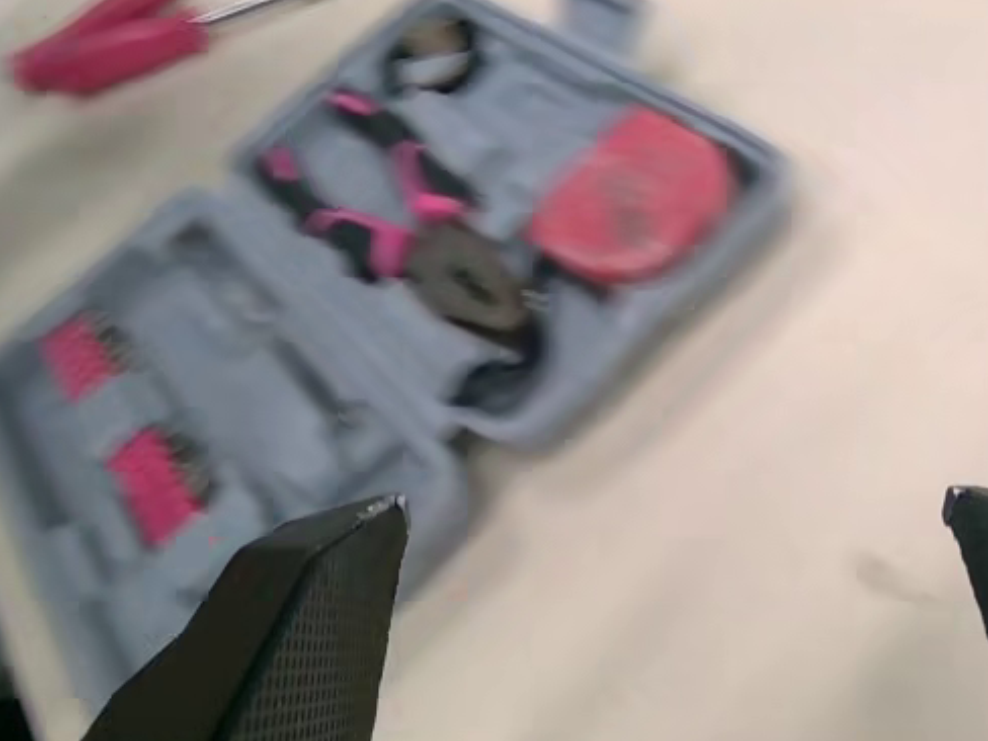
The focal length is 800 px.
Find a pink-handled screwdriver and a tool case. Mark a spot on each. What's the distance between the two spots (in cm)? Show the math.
Pink-handled screwdriver: pixel (122, 53), depth ≈ 39.2 cm
Tool case: pixel (302, 377), depth ≈ 25.2 cm
Gap in the image plane ≈ 22.3 cm
Depth gap = 39.2 - 25.2 = 14.0 cm
Distance = sqrt(gap in the image plane^2 + depth gap^2) = sqrt(22.3^2 + 14.0^2) = 26.3 cm
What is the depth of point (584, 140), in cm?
26.8
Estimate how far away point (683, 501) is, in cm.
20.8
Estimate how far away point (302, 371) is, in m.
0.25
